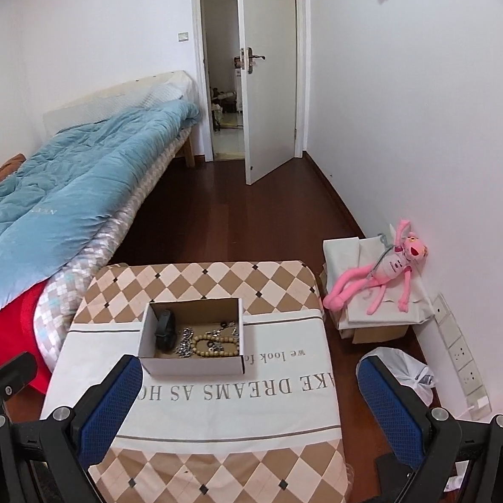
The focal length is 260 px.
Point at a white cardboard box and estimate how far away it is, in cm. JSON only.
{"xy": [203, 315], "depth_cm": 50.7}
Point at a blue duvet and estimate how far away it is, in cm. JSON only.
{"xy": [38, 219], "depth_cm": 54.9}
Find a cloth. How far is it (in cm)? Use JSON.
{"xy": [182, 462], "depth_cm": 33.6}
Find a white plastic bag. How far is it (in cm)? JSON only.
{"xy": [411, 372], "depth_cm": 68.3}
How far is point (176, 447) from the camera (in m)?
0.35
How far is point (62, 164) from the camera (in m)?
1.11
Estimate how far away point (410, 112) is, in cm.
68.5
